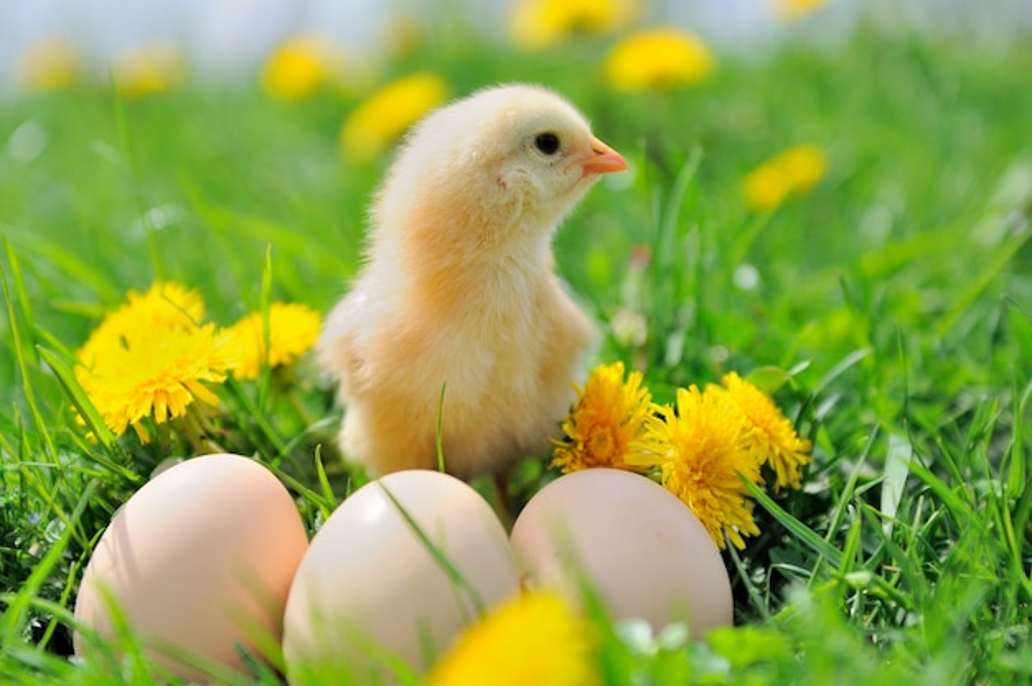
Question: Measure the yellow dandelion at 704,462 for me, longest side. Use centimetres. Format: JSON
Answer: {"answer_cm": 3.7}

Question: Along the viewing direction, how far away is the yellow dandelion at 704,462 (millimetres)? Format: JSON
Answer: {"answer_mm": 373}

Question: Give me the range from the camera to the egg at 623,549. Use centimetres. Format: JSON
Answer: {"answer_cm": 33.8}

